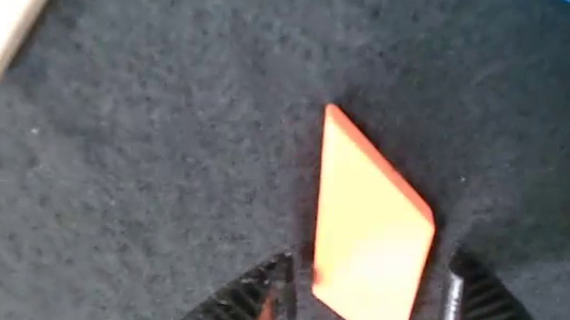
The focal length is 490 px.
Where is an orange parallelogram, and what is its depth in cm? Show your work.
Position in the image: (375, 225)
Edge pixels: (317, 226), (433, 235)
Apparent size = √((433 − 317)² + (235 − 226)²) = 116 px
Real size ≈ 2.7 cm
Depth = focal length × real size ÷ apparent size = 490 × 2.7 ÷ 116 = 11.4 cm
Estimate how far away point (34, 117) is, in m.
0.109
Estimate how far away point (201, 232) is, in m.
0.127
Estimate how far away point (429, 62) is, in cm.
9.4
